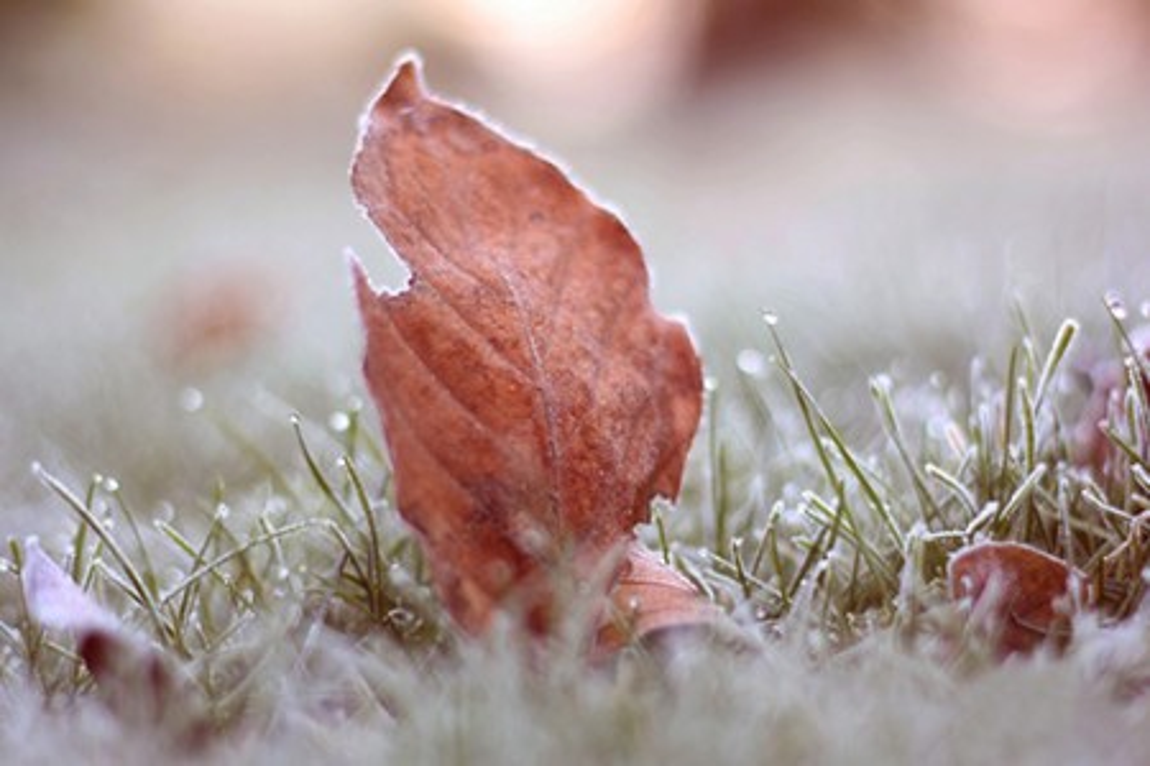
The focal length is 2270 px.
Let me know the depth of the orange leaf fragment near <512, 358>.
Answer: Approximately 27.2cm.
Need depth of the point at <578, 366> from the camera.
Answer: Approximately 27.5cm.
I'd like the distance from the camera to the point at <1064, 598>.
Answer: Approximately 26.0cm.
